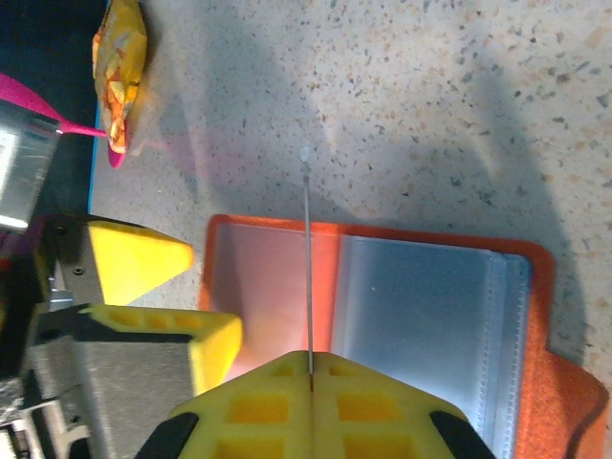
Quick one: depth of the surface at 343,71? Answer in millimeters. Just the number.
Answer: 169
How far is the surface at 536,398 from me, looking through this camera? Answer in millimeters. Just the number.
Answer: 106
Please identify which of the surface at 469,366 and the surface at 130,87 is nearest the camera.
Answer: surface at 469,366
